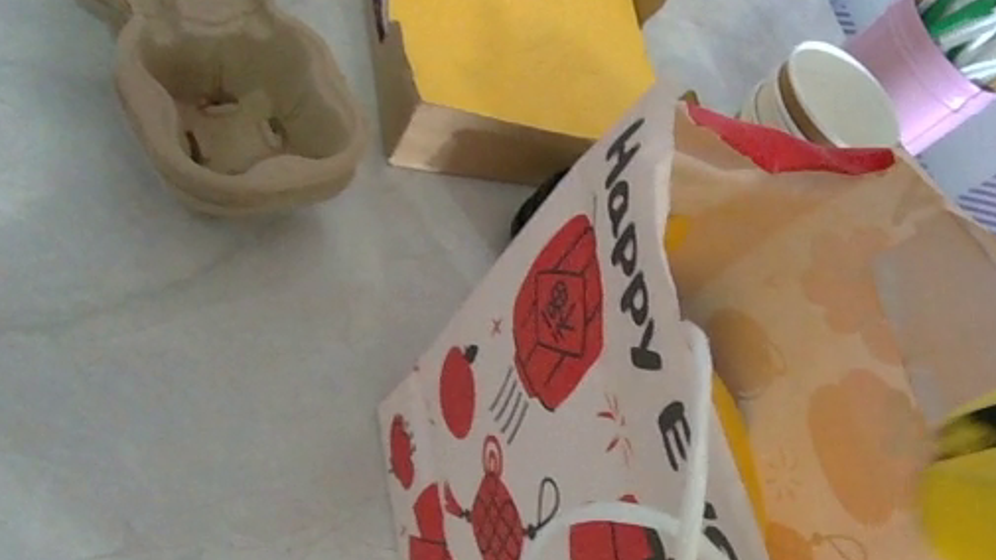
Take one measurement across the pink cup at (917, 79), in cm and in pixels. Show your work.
Actual span ≈ 9.4 cm
Edge pixels: (873, 24), (955, 125)
Span in pixels = √((955 − 873)² + (125 − 24)²) = 130 px
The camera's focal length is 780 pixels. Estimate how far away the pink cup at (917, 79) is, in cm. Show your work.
Distance from the camera = focal length × actual span ÷ span in pixels = 780 × 9.4 ÷ 130 = 56.4 cm
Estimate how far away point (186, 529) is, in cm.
33.5
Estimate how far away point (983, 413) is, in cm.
16.4
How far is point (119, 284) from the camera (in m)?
0.362
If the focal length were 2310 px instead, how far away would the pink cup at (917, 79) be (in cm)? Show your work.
Distance from the camera = focal length × actual span ÷ span in pixels = 2310 × 9.4 ÷ 130 = 167.0 cm
